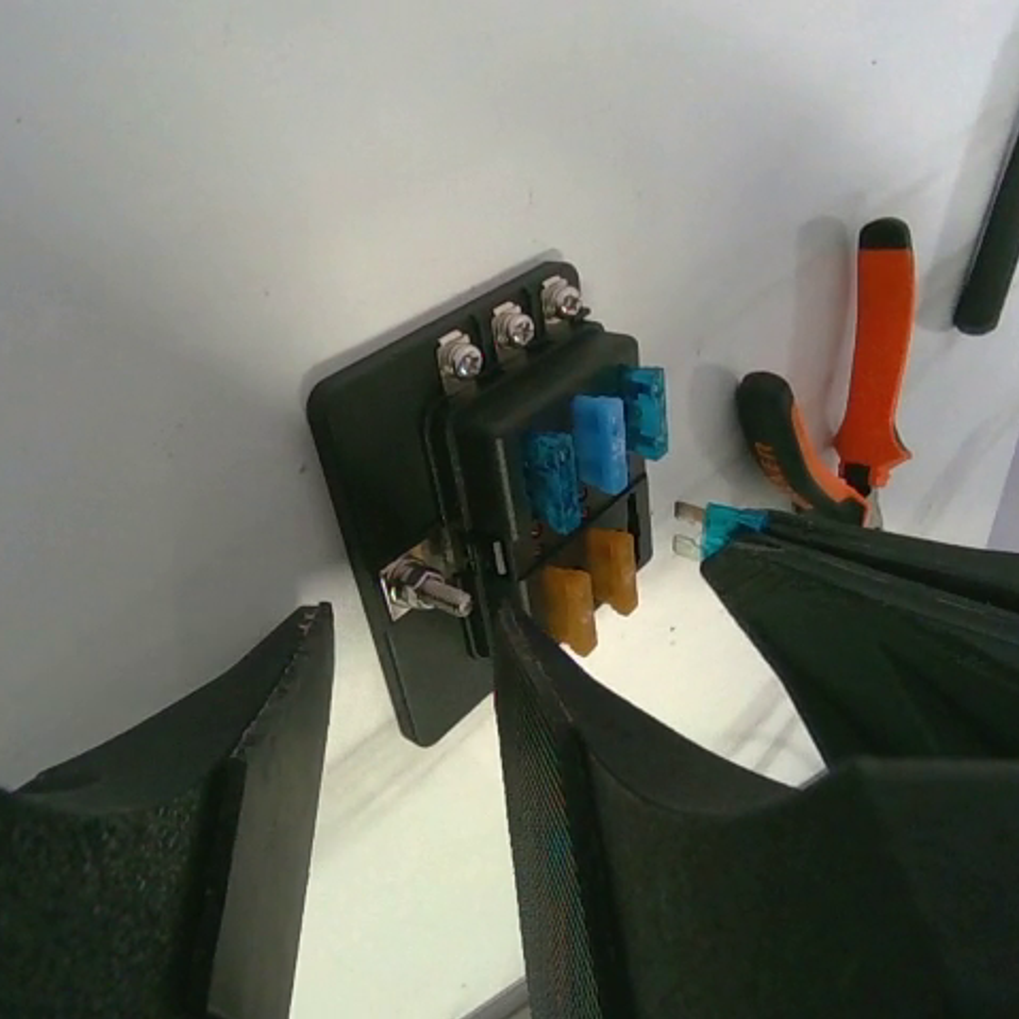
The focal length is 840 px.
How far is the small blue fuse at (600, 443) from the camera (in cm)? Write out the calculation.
Physical size ≈ 1.9 cm
Edge pixels: (597, 397), (604, 492)
Apparent size = √((604 − 597)² + (492 − 397)²) = 95 px
Depth = focal length × physical size / apparent size = 840 × 1.9 / 95 = 16.8 cm
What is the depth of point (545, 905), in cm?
9.0
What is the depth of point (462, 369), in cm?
15.1
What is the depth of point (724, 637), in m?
0.29
